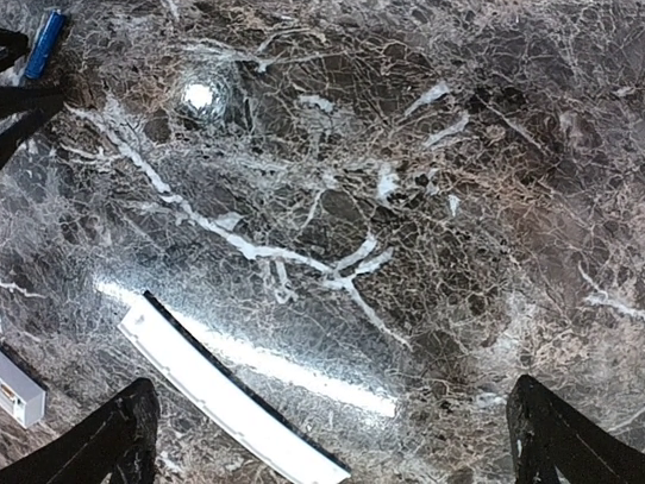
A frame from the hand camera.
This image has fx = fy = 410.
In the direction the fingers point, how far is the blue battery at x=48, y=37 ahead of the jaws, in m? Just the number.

0.147

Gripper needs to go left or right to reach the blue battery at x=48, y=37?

left

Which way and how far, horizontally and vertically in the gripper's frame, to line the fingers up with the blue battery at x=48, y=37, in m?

left by 0.168, up by 0.093

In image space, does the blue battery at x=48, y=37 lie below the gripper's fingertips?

no

